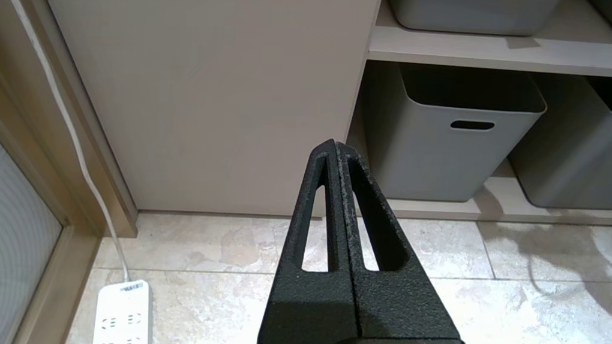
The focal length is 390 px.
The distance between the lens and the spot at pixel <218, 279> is 81.1 cm.
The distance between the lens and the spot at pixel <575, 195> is 88.6 cm.
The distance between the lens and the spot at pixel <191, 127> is 66.1 cm.
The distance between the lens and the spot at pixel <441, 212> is 91.9 cm.
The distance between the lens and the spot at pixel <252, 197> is 83.5 cm.
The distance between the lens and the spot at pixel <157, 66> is 55.8 cm.
